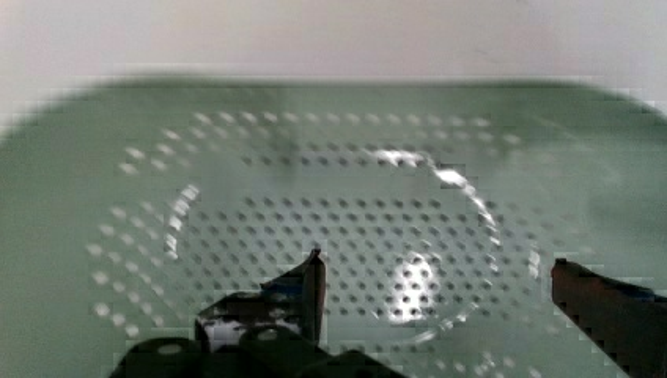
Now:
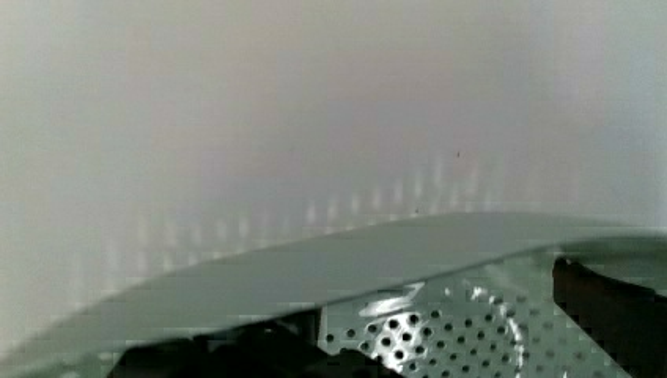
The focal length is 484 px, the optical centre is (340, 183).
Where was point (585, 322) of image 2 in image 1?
on the gripper
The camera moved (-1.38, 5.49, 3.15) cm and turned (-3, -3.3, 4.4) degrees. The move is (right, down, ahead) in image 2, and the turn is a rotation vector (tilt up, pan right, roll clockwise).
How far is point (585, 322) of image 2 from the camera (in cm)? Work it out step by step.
In image 1: it moves with the camera, so can't triangulate
Depth by eye ≈ 14.7 cm
